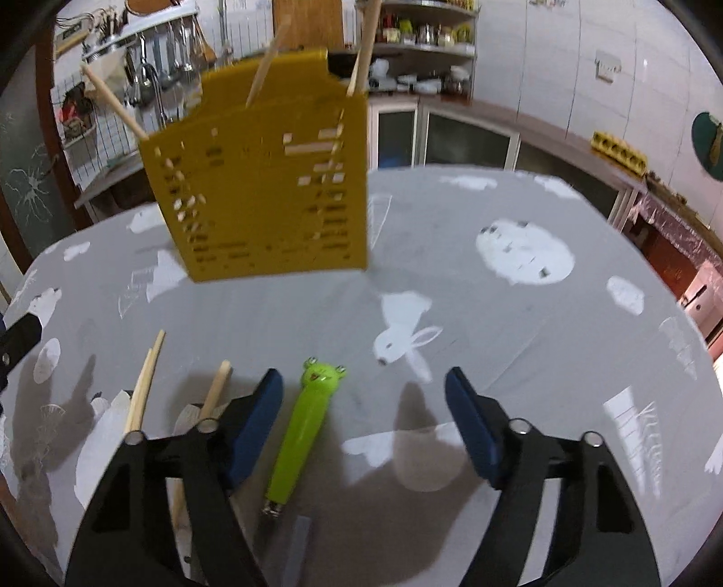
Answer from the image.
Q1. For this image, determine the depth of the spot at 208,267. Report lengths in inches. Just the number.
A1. 7.9

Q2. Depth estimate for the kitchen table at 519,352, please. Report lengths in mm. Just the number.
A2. 157

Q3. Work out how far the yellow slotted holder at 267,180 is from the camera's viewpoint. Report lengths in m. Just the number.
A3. 0.156

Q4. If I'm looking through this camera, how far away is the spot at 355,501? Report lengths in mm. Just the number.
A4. 104

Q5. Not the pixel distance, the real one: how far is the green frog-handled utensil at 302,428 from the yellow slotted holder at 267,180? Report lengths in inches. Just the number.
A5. 5.7

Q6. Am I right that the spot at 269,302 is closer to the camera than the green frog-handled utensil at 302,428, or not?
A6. no

